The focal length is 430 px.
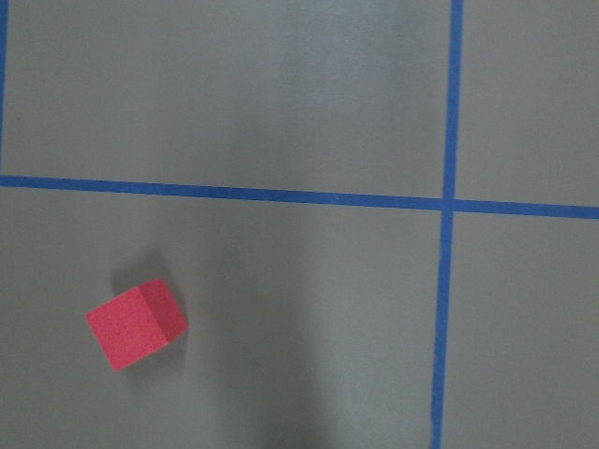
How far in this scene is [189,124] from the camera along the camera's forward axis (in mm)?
377

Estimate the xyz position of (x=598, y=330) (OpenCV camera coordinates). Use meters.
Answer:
(0.247, 0.089, 0.356)

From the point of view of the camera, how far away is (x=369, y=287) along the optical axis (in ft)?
1.208

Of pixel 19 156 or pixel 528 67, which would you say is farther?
pixel 19 156

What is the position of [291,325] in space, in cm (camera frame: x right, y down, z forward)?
(-0.7, 8.9, 37.3)

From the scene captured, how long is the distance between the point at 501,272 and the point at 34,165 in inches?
16.48

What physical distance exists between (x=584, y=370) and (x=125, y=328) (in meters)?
0.373

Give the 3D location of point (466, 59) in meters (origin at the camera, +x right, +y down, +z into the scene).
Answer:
(0.139, -0.137, 0.360)

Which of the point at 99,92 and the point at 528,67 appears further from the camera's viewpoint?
the point at 99,92

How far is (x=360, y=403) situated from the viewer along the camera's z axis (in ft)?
1.212

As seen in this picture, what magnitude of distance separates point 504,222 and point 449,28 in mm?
168

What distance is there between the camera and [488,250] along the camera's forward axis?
36.1cm

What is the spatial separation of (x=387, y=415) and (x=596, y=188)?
25.7 cm

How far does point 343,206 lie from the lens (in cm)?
36.9

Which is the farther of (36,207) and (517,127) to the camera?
(36,207)

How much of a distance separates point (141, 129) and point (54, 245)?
131 millimetres

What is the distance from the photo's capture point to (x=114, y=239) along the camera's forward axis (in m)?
0.383

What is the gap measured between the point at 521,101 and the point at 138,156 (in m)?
0.330

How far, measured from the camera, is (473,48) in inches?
14.17

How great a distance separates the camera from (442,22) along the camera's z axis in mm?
361

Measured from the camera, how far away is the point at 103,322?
1.088 feet
